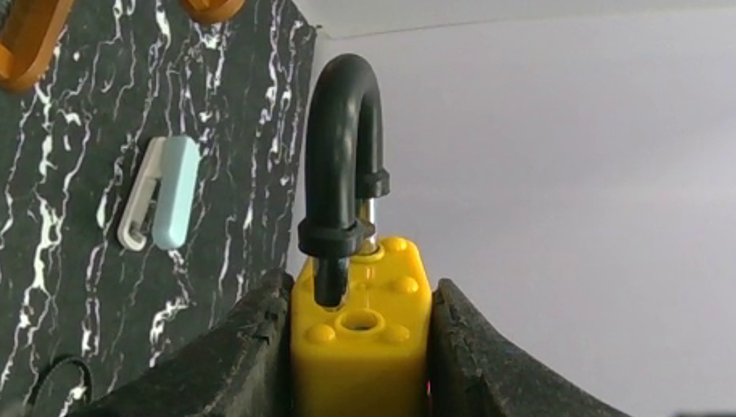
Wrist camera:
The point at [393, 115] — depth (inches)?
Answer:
37.1 inches.
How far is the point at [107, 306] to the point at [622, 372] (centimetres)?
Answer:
53.2 centimetres.
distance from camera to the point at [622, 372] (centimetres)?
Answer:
75.1 centimetres.
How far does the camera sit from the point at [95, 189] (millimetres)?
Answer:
548 millimetres.
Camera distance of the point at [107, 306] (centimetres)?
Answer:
56.1 centimetres.
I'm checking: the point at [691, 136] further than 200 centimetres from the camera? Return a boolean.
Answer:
False
